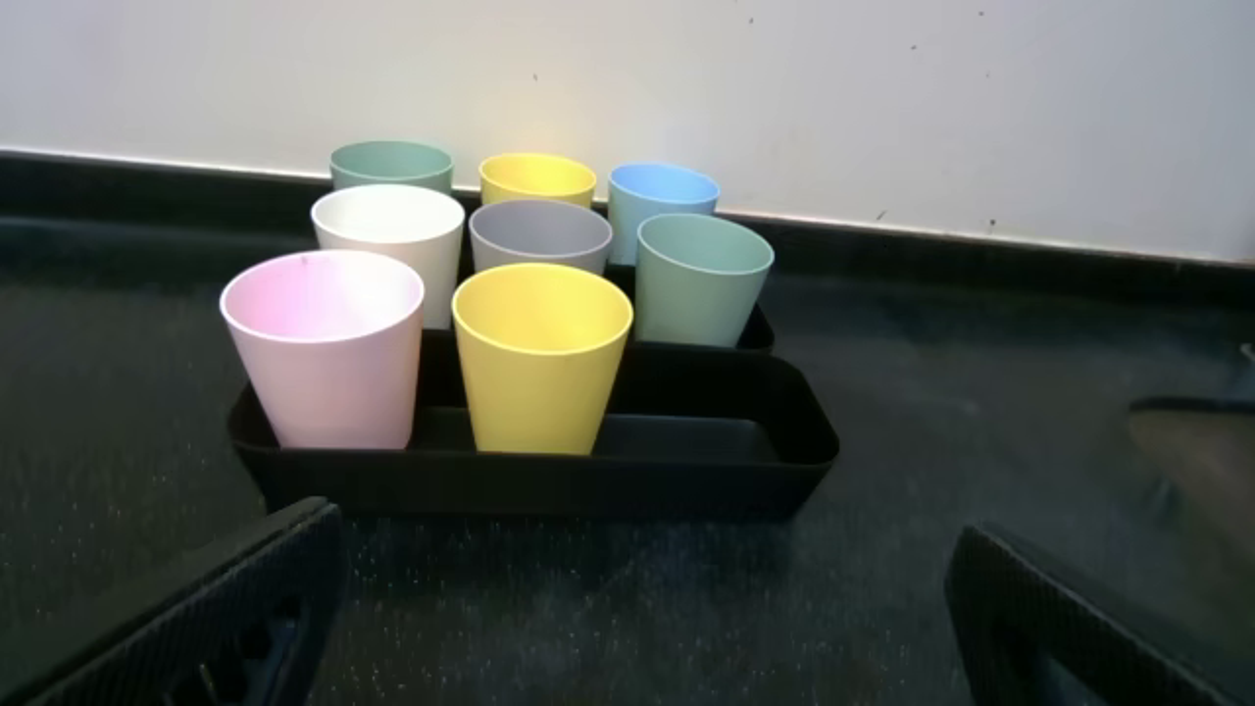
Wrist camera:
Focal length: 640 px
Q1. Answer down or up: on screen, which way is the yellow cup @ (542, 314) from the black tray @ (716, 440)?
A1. up

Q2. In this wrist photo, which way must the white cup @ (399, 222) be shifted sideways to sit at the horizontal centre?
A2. right

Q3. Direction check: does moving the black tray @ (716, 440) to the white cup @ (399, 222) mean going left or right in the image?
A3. left

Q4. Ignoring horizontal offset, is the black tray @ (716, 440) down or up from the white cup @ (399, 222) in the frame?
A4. down

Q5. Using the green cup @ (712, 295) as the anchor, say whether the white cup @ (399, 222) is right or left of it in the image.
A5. left

